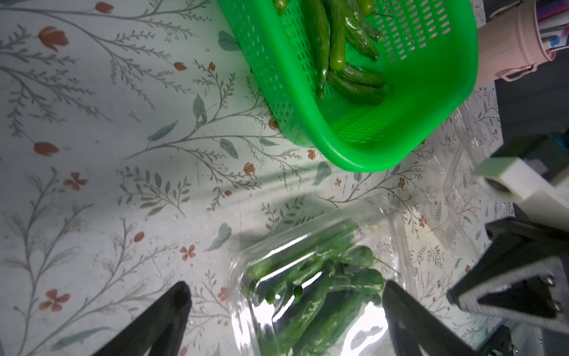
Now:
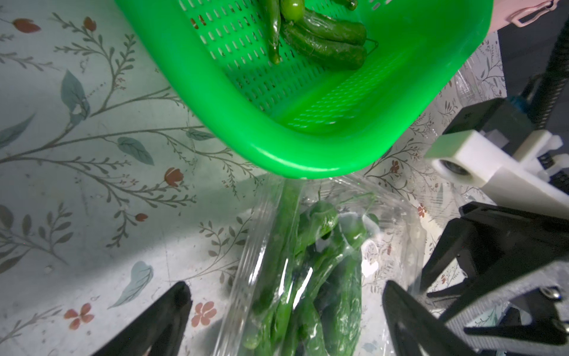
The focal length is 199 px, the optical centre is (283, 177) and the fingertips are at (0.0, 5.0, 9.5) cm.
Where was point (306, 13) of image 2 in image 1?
[345, 65]
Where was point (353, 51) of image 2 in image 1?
[375, 92]
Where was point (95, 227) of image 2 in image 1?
[202, 195]
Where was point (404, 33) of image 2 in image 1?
[414, 83]
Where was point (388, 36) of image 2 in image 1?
[401, 83]
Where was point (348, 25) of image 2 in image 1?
[373, 74]
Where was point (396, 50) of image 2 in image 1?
[407, 95]
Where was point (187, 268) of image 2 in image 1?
[251, 234]
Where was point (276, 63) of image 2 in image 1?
[321, 97]
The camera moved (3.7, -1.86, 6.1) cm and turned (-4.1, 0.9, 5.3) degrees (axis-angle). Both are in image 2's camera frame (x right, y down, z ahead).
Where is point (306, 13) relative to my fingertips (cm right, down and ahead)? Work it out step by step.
Match in image 1: (345, 65)
Lens distortion: small
With the camera's turn undone = (345, 65) rotated by (4.1, -0.9, -5.3) degrees = (333, 41)
Disparity in y = 41 - 13 = 28 px
Pixels from centre = 41 - 177 = -136 px
Depth = (focal length × move down - pixels from centre × move ahead) / disparity = (199 × (-1.86) - (-136) × 6.1) / 28 = (-370.14 - (-829.6)) / 28 = 459.46 / 28 = 16.4 cm
Right of the camera ≈ 1.9 cm
Down from the camera ≈ -12.7 cm
From the fingertips = (right, down, depth) - fingertips = (1.9, -12.7, 16.4) - (0.0, 5.0, 9.5) = (1.9, -17.7, 6.9) cm
Would the fingertips close on that exact spot? no
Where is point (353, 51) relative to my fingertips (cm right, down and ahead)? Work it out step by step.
Match in image 1: (375, 92)
Lens distortion: small
With the camera's turn undone = (375, 92) rotated by (4.1, -0.9, -5.3) degrees = (365, 67)
Disparity in y = 67 - 51 = 16 px
Pixels from centre = 67 - 177 = -110 px
Depth = (focal length × move down - pixels from centre × move ahead) / disparity = (199 × (-1.86) - (-110) × 6.1) / 16 = (-370.14 - (-671)) / 16 = 300.86 / 16 = 18.8 cm
Right of the camera ≈ 6.6 cm
Down from the camera ≈ -11.2 cm
From the fingertips = (right, down, depth) - fingertips = (6.6, -11.2, 18.8) - (0.0, 5.0, 9.5) = (6.6, -16.2, 9.3) cm
Would the fingertips close on that exact spot? no
